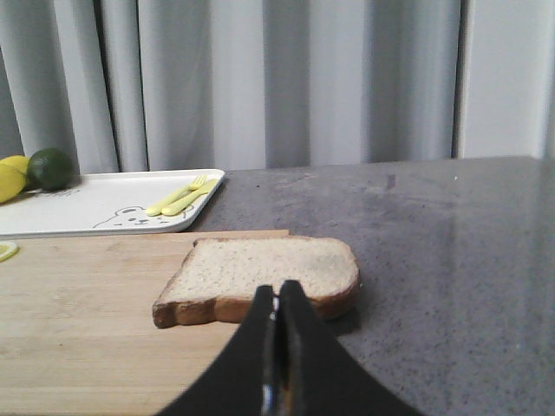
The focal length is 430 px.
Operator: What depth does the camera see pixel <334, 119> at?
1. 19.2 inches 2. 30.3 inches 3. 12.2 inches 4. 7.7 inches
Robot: 2
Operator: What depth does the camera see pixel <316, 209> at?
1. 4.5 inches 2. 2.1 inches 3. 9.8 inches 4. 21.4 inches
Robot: 4
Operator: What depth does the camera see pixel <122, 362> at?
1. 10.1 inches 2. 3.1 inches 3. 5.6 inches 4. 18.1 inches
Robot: 1
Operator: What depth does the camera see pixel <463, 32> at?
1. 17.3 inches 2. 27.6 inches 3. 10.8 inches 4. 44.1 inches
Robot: 2
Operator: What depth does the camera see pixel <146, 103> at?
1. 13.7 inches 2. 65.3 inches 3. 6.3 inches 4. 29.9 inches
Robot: 4
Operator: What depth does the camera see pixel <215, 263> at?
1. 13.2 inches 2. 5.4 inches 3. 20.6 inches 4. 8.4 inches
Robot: 1
